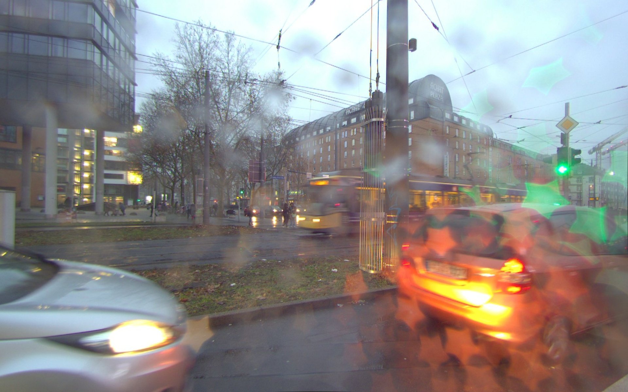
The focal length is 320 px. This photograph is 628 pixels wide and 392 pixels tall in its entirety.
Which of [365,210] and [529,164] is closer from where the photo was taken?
[365,210]

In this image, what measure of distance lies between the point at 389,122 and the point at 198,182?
16.5 m

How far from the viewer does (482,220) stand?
3.19m

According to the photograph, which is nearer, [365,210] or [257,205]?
[365,210]

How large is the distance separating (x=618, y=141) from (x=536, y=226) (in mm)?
9116

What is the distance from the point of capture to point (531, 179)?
1065 cm

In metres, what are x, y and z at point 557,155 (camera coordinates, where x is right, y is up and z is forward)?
(21.07, 3.55, 28.13)

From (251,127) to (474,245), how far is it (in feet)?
122

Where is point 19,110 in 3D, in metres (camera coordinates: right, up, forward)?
(-29.25, 8.36, 31.73)

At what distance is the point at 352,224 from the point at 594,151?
8650 millimetres

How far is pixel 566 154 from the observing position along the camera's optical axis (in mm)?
27946

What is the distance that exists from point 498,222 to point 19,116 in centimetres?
4616

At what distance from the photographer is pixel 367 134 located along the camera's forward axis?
245 inches

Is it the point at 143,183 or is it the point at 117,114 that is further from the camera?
the point at 143,183

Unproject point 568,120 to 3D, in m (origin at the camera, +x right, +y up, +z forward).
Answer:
(7.82, 2.32, 9.97)

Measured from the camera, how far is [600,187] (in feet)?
31.8

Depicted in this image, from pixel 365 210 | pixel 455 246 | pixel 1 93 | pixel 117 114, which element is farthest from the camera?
pixel 117 114

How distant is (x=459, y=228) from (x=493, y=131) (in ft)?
29.0

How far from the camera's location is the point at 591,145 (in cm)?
975

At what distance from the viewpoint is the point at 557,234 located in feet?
11.9

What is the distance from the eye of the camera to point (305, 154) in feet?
69.2

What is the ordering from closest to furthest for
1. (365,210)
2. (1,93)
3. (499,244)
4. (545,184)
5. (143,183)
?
(499,244)
(365,210)
(545,184)
(1,93)
(143,183)

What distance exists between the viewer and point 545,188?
10456 millimetres
